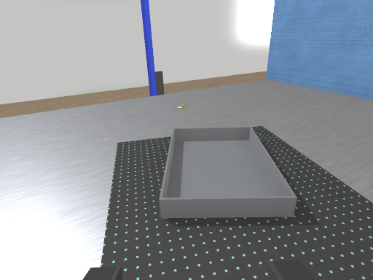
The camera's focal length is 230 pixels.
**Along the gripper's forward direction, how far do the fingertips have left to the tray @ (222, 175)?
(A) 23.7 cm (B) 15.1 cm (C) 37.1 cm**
A

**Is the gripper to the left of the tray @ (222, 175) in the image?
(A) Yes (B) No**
A

